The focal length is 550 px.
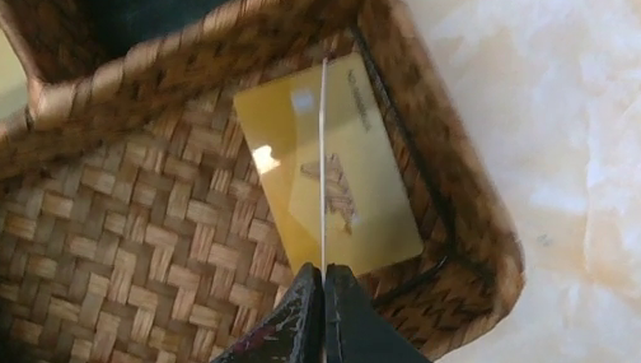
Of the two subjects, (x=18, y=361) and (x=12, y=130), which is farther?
(x=18, y=361)

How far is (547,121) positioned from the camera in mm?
229

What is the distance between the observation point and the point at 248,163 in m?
0.23

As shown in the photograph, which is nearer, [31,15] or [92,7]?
[31,15]

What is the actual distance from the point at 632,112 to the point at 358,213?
0.413ft

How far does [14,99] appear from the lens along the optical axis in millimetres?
209

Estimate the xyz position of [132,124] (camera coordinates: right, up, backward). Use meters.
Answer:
(-0.070, 0.021, -0.208)

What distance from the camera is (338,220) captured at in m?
0.22

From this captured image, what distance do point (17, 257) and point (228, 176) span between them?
92mm

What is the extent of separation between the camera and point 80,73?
0.17 meters

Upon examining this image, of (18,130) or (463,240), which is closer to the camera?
(18,130)

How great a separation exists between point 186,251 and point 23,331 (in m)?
0.07

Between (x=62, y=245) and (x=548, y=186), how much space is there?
20.3 centimetres

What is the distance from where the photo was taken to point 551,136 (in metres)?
0.23

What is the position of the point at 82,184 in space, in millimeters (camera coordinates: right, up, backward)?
(-96, -1, -224)

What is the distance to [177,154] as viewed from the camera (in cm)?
22.4

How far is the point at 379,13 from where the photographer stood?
0.566 feet

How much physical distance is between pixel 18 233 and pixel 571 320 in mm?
235

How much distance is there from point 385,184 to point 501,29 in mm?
80

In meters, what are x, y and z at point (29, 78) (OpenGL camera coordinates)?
(-0.075, 0.026, -0.145)

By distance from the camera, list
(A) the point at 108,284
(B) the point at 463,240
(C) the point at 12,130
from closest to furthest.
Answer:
(C) the point at 12,130, (B) the point at 463,240, (A) the point at 108,284

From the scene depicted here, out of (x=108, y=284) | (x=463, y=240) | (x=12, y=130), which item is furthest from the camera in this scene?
(x=108, y=284)

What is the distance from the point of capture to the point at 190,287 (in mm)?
226
